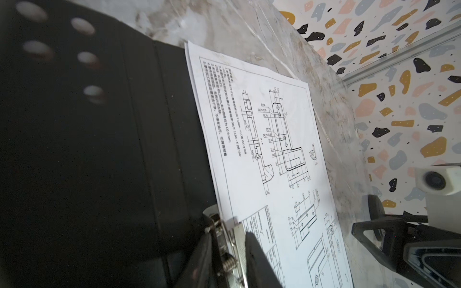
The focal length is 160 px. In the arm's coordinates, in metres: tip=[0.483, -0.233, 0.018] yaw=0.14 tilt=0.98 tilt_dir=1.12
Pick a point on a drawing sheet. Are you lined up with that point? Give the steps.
Drawing sheet: pixel (272, 189)
Spot straight below the gripper: (223, 243)
Offset right in the picture ~ 0.063 m
Offset up in the picture ~ 0.033 m
Picture right, in the arm's axes = (cos(yaw), sin(yaw)) = (cos(0.14), sin(0.14)) = (0.990, 0.140)
Picture up, in the arm's axes = (-sin(yaw), cos(yaw)) = (-0.140, 0.990)
Move = offset right * picture right + offset up * picture up = 0.063 * (0.990, 0.140) + 0.033 * (-0.140, 0.990) = (0.058, 0.041) m
Target = tip + move = (0.483, -0.233) + (0.058, 0.041) = (0.541, -0.192) m
Distance to move = sqrt(0.058**2 + 0.041**2) = 0.071 m
Lined up (within 0.02 m)? 0.071 >= 0.02, so no
